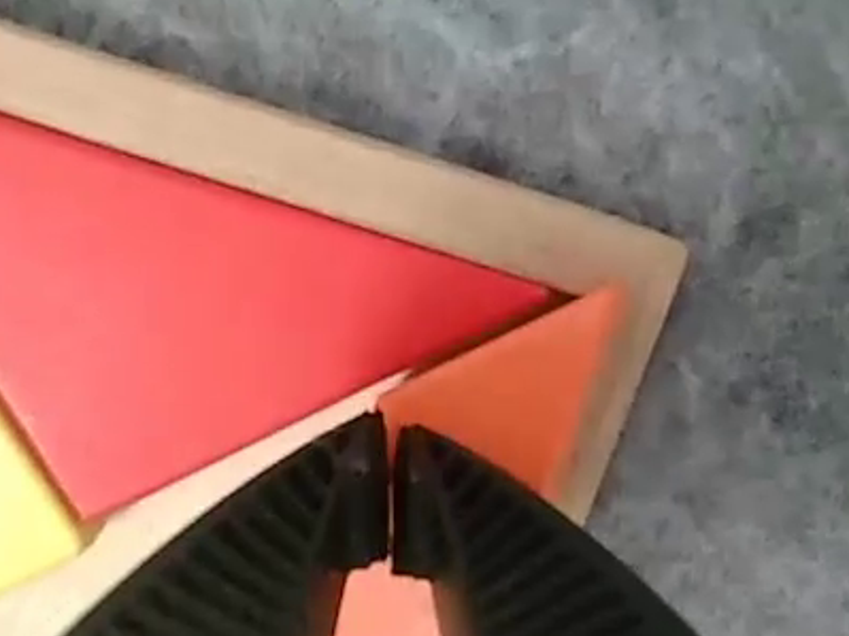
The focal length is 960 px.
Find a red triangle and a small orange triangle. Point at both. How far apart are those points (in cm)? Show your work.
Red triangle: pixel (156, 315), depth ≈ 12.2 cm
Small orange triangle: pixel (511, 398), depth ≈ 12.0 cm
Gap across the image ≈ 4.6 cm
Depth gap = 12.2 − 12.0 = 0.2 cm
Straight-line distance = √(gap across the image² + depth gap²) = √(4.6² + 0.2²) = 4.6 cm
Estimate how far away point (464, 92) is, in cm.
12.4
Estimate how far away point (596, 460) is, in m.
0.13
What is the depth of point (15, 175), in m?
0.12
